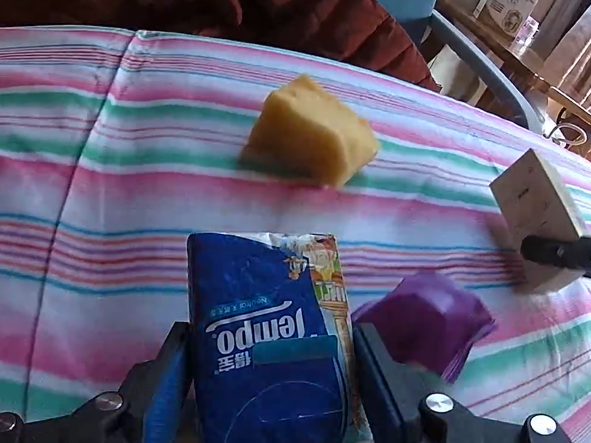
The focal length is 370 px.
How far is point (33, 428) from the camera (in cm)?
6.4
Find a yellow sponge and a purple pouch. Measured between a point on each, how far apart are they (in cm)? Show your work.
Yellow sponge: at (311, 130), depth ≈ 19.9 cm
Purple pouch: at (425, 323), depth ≈ 14.4 cm
Offset across the image ≈ 10.4 cm
Depth offset = 19.9 - 14.4 = 5.5 cm
Straight-line distance = √(offset across the image² + depth offset²) = √(10.4² + 5.5²) = 11.8 cm
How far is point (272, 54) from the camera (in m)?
0.314
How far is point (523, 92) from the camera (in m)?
0.746
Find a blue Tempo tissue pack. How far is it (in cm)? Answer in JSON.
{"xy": [268, 341], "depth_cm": 9.8}
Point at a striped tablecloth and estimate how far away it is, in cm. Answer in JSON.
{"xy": [87, 232], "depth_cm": 15.6}
